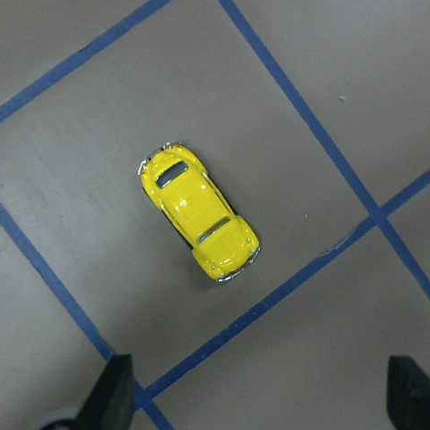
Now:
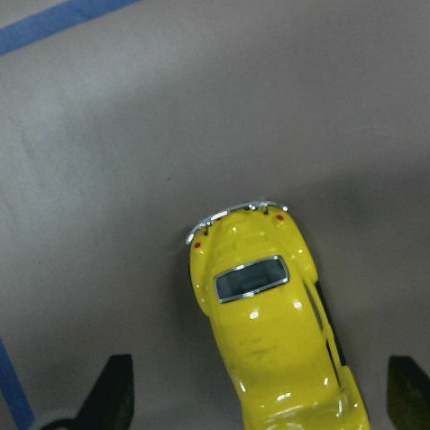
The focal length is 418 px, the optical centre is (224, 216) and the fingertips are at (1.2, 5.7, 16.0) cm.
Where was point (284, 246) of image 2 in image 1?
[183, 156]
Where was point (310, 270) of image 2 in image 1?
[198, 164]
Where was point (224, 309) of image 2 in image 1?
[163, 190]
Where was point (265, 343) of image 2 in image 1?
[185, 196]
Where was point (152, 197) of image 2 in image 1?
[113, 162]
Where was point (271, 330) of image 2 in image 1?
[187, 190]
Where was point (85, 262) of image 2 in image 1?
[87, 207]
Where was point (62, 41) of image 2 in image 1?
[44, 96]
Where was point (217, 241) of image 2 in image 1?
[151, 166]
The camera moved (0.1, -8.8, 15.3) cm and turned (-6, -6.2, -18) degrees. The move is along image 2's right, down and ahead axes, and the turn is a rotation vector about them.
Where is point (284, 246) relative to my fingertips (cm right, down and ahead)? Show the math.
Match in image 1: (183, 156)
Lens distortion: small
Without the rotation = (183, 156) rotated by (6, 6.2, 18) degrees = (255, 108)
Disparity in y = 108 - 246 = -138 px
Pixels from centre = 108 - 216 = -108 px
Depth = (focal length · move down - pixels from centre · move ahead) / disparity = (418 · (-8.8) - (-108) · 15.3) / (-138) = (-3678.4 - (-1652.4)) / (-138) = -2026 / (-138) = 14.7 cm
Right of the camera = (x - centre x) · depth / focal length = (284 - 224) · 14.7 / 418 = 2.1 cm
Down from the camera = (y - centre y) · depth / focal length = (246 - 216) · 14.7 / 418 = 1.1 cm
From the fingertips = (right, down, depth) - fingertips = (2.1, 1.1, 14.7) - (1.2, 5.7, 16.0) = (0.9, -4.6, -1.3) cm
Between the fingers? no
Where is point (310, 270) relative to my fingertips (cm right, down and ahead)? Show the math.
Match in image 1: (198, 164)
Lens distortion: small
Without the rotation = (198, 164) rotated by (6, 6.2, 18) degrees = (267, 121)
Disparity in y = 121 - 270 = -149 px
Pixels from centre = 121 - 216 = -95 px
Depth = (focal length · move down - pixels from centre · move ahead) / disparity = (418 · (-8.8) - (-95) · 15.3) / (-149) = (-3678.4 - (-1453.5)) / (-149) = -2224.9 / (-149) = 14.9 cm
Right of the camera = (x - centre x) · depth / focal length = (310 - 224) · 14.9 / 418 = 3.1 cm
Down from the camera = (y - centre y) · depth / focal length = (270 - 216) · 14.9 / 418 = 1.9 cm
From the fingertips = (right, down, depth) - fingertips = (3.1, 1.9, 14.9) - (1.2, 5.7, 16.0) = (1.9, -3.8, -1.1) cm
Between the fingers? no
